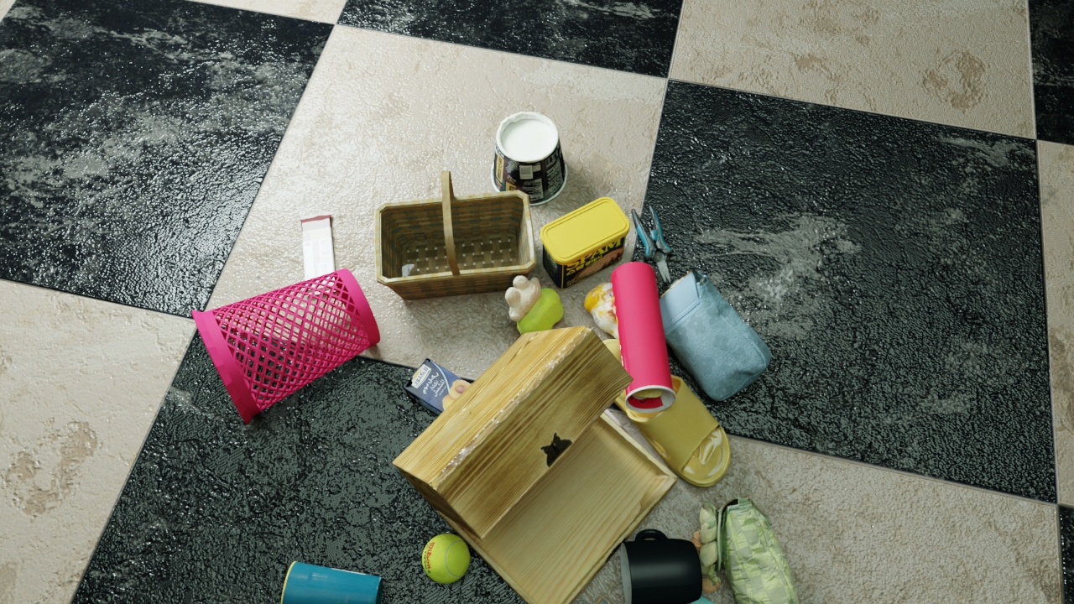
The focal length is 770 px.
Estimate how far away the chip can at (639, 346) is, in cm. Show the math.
Edge pixels: (633, 261), (651, 412)
Real span across the line of sight ≈ 22.1 cm
Span in the image = √((651 - 633)² + (412 - 261)²) = 152 px
Depth = focal length × real span / span in the image = 770 × 22.1 / 152 = 112.0 cm
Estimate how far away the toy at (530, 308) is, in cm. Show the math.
Edge pixels: (521, 275), (522, 334)
Real span across the line of sight ≈ 9.3 cm
Span in the image = √((522 - 521)² + (334 - 275)²) = 59 px
Depth = focal length × real span / span in the image = 770 × 9.3 / 59 = 121.4 cm
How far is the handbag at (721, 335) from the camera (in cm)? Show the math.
Edge pixels: (668, 287), (749, 385)
Real span across the line of sight ≈ 19.3 cm
Span in the image = √((749 - 668)² + (385 - 287)²) = 127 px
Depth = focal length × real span / span in the image = 770 × 19.3 / 127 = 117.0 cm
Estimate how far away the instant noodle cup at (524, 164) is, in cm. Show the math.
Edge pixels: (530, 111), (530, 203)
Real span across the line of sight ≈ 15.8 cm
Span in the image = 203 - 111 = 92 px
Depth = focal length × real span / span in the image = 770 × 15.8 / 92 = 132.2 cm
